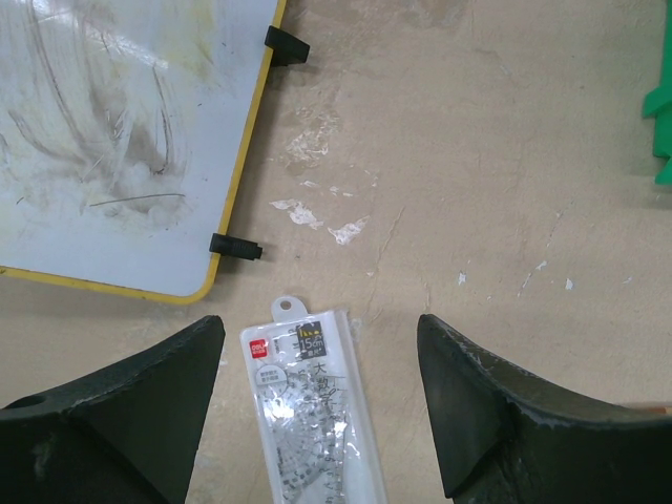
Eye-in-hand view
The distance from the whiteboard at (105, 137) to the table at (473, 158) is 24.2 centimeters.
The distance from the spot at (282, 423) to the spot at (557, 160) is 26.9 centimeters.
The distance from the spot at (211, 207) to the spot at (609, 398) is 29.7 centimeters.
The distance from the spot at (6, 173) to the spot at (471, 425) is 27.2 centimeters.
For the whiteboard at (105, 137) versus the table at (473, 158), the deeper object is the table.
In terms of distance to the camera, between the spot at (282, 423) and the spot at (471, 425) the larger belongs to the spot at (282, 423).
